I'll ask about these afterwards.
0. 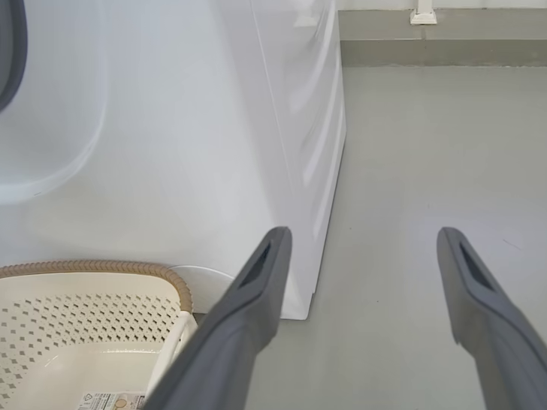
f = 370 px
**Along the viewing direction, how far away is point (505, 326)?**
Roughly 6.7 centimeters

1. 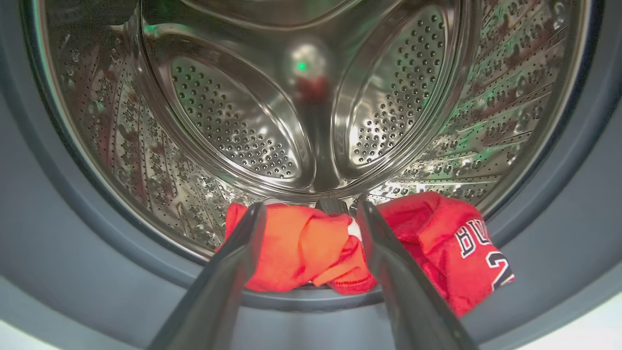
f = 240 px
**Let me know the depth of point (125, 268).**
Roughly 17.6 centimeters

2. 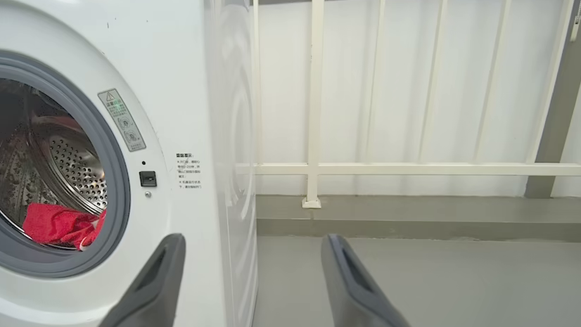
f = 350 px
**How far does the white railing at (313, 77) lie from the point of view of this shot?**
Roughly 134.8 centimeters

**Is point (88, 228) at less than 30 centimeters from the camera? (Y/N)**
N

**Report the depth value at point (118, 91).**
Roughly 42.1 centimeters

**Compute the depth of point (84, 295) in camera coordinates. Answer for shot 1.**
Roughly 14.6 centimeters

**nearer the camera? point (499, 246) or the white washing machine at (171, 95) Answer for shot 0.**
The white washing machine at (171, 95)

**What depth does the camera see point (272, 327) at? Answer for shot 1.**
Roughly 18.1 centimeters

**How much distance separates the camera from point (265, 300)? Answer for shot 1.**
Roughly 19.7 centimeters

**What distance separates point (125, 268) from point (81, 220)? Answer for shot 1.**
Roughly 4.8 centimeters

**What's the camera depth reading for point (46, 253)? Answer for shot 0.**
Roughly 47.5 centimeters

